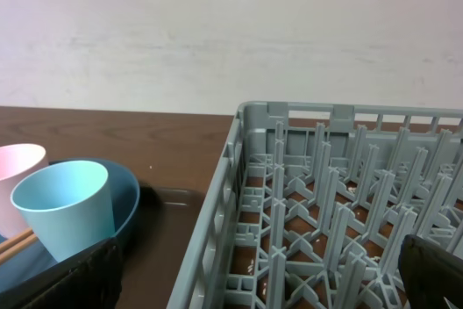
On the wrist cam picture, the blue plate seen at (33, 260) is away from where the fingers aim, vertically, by 143 millimetres down.
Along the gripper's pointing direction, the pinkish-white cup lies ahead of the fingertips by 207 millimetres.
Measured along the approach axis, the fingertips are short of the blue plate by 143 millimetres.
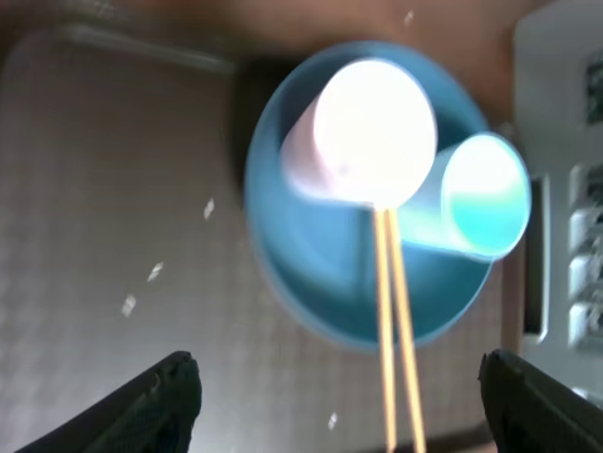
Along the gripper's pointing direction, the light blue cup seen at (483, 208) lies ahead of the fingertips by 199 millimetres.
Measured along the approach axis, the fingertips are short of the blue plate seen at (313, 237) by 191 millimetres.
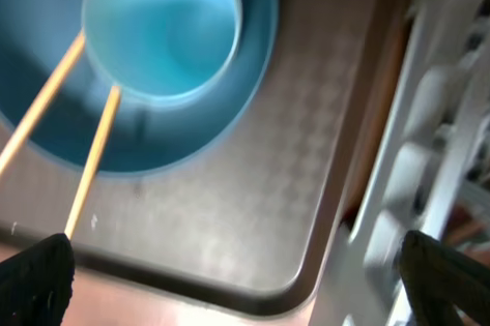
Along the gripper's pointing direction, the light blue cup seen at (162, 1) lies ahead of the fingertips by 166 millimetres.
